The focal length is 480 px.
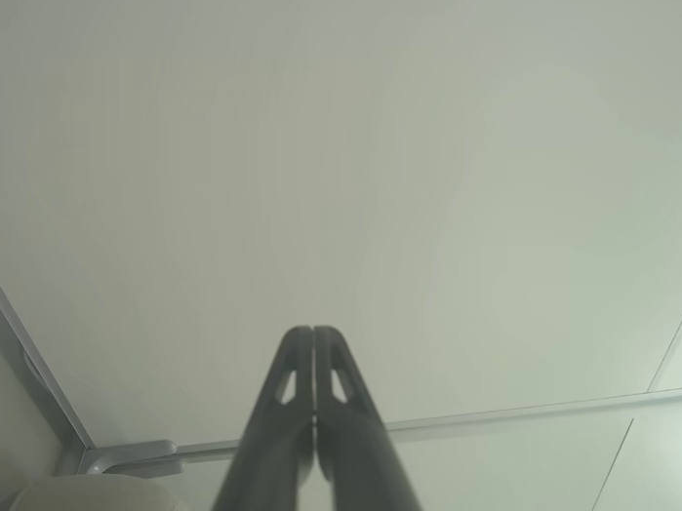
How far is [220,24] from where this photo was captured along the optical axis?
0.56m

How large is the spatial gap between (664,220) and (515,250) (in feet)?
0.70

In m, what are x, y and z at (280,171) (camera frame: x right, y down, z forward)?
(-0.081, -0.113, 0.659)

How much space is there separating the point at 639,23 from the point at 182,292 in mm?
698

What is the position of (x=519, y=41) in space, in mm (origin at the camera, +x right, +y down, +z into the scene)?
(210, -250, 588)

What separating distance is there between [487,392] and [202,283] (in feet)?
1.80

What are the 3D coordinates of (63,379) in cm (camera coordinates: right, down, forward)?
(-50.4, 22.6, 82.6)

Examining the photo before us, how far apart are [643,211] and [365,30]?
46.6 cm

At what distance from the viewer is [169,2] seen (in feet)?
1.78

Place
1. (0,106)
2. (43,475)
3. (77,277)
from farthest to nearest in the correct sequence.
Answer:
(43,475), (77,277), (0,106)

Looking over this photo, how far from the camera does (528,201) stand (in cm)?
68.7

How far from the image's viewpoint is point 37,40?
1.790 ft

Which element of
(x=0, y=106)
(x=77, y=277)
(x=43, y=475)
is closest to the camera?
(x=0, y=106)

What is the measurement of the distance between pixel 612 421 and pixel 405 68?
780mm

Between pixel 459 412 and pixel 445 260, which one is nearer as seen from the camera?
pixel 445 260

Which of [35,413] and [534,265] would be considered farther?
[35,413]

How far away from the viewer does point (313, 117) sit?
0.63 m

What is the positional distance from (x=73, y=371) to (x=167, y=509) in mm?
344

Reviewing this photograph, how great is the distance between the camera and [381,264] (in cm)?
73.8

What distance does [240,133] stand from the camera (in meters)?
0.63

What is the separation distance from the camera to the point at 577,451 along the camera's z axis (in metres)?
0.96

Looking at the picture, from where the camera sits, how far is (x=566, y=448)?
3.133ft

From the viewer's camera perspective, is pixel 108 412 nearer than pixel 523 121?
No
